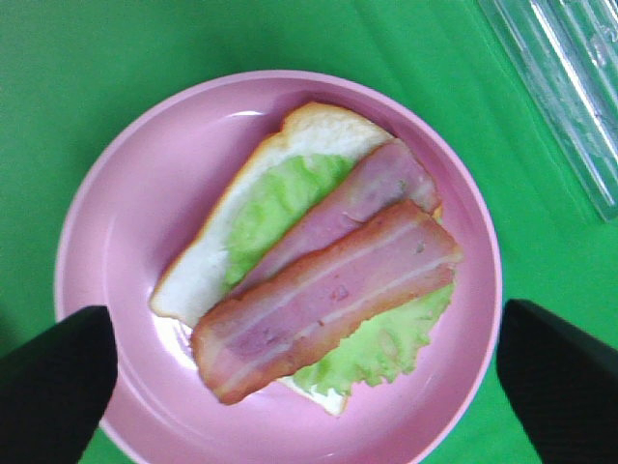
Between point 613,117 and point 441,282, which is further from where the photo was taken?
point 613,117

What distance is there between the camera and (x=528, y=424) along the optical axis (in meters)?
0.109

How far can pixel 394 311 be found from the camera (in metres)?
0.235

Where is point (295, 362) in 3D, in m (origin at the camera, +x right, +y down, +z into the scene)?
(-0.005, 0.070, 0.219)

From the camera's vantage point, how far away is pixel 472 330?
244 mm

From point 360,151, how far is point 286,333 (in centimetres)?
9.2

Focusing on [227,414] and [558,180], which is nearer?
[227,414]

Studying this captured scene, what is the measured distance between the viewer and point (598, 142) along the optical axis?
0.881 ft

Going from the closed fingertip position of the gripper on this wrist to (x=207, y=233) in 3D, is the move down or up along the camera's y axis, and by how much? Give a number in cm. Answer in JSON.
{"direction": "up", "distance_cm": 2.1}

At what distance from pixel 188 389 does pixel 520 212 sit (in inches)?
8.02

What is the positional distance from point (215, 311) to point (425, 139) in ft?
0.418

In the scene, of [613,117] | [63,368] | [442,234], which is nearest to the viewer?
[63,368]

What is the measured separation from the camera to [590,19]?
0.891 ft

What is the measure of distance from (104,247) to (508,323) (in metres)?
0.178

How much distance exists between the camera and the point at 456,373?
24.5cm

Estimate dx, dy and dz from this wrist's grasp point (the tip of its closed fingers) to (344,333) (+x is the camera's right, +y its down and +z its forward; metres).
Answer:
(0.017, 0.026, 0.103)

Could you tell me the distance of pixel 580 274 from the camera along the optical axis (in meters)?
0.281

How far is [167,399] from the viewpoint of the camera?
0.768ft

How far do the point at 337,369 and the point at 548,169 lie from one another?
16.5cm

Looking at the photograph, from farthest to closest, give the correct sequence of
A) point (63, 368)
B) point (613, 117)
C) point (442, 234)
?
point (613, 117) → point (442, 234) → point (63, 368)

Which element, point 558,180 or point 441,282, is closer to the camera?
point 441,282

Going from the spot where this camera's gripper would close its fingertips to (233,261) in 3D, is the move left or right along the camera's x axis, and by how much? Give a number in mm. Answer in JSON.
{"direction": "left", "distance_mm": 34}

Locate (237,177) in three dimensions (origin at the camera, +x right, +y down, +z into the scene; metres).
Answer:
(-0.032, -0.016, 0.221)

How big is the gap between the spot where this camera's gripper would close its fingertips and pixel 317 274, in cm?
9.8

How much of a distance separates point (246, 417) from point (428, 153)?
0.161 metres

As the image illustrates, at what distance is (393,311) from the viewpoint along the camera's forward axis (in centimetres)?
23.5

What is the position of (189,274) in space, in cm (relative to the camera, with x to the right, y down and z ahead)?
(-5.4, 2.9, 22.1)
